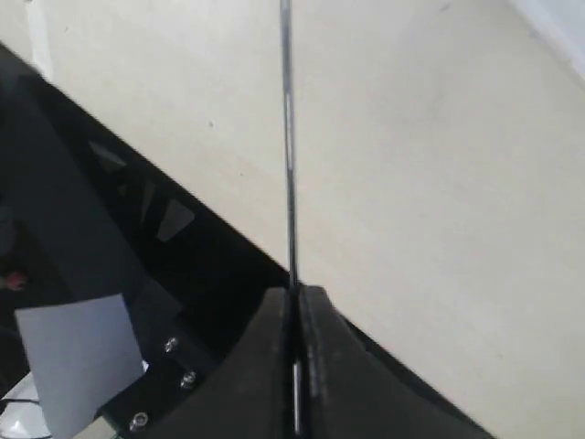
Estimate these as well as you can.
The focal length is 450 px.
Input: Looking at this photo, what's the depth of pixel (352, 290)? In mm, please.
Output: 252 mm
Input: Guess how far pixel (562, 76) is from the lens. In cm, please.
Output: 18.7 cm
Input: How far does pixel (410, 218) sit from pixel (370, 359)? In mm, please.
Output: 156 mm
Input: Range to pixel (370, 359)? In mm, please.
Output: 81 mm
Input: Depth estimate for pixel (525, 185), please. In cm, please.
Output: 20.1 cm
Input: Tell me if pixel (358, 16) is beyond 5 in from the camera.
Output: Yep
